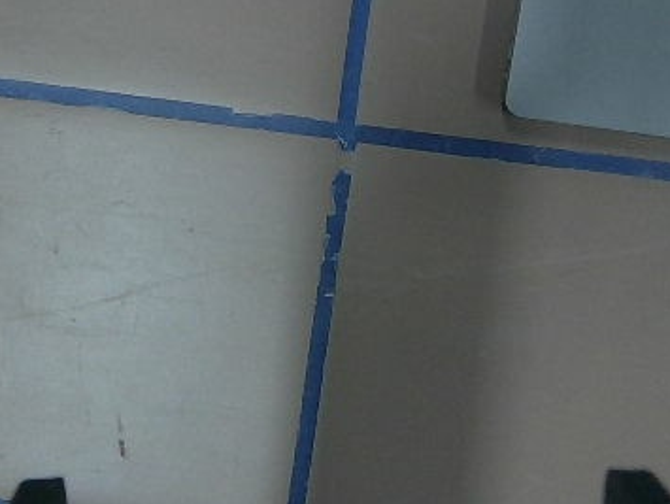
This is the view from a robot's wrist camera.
Looking at this photo, what's the depth of pixel (14, 459), in centimetres? A rough figure will do.
50 centimeters
From the camera, how far is pixel (178, 170), in centimetres? A rough figure will do.
48 centimeters
Tell me how far into the scene pixel (257, 427) sits, measured from the camera. In centimetres, please. A rough figure will do.
51 centimeters
Range to pixel (418, 384), in centimetres? A rough figure will do.
51 centimeters
Find the distance between pixel (419, 112) and the camera. In centimetres, please. A rough figure will do.
48 centimeters
For this image, determine the depth of pixel (106, 61). In centimetres, please. A rough figure will do.
46 centimeters
Pixel (525, 384) is how far from the camera, in centimetres? A rough figure will do.
51 centimeters
